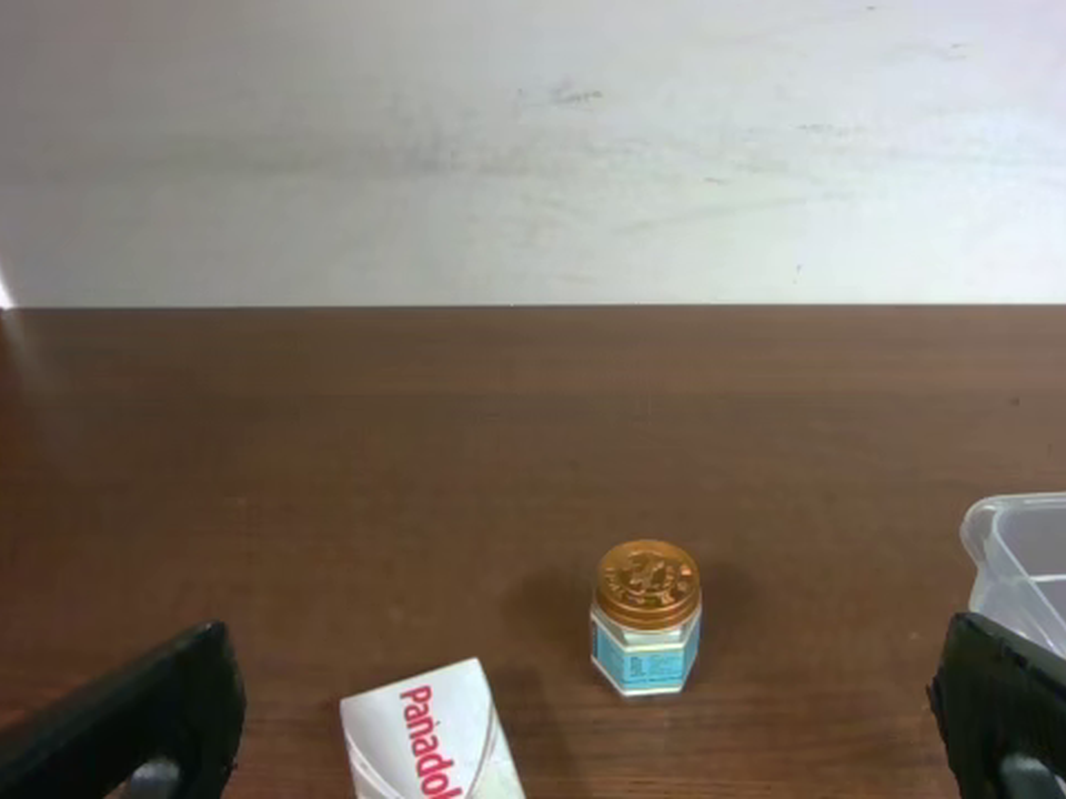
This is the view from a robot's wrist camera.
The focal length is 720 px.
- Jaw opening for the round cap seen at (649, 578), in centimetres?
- Around 3.7 cm.
